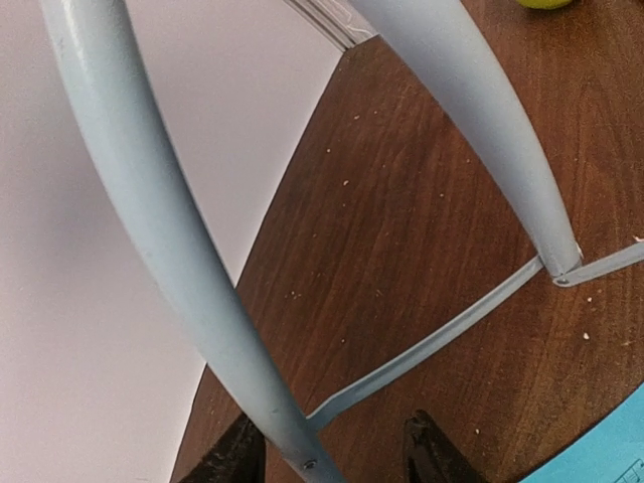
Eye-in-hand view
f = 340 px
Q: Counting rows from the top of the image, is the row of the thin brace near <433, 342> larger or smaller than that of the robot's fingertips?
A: Smaller.
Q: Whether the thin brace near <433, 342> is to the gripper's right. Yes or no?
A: Yes.
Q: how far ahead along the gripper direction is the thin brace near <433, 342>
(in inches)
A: Roughly 4.2 inches.
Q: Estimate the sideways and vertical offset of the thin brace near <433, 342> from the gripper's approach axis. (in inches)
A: 2.6 inches right; 2.2 inches down.
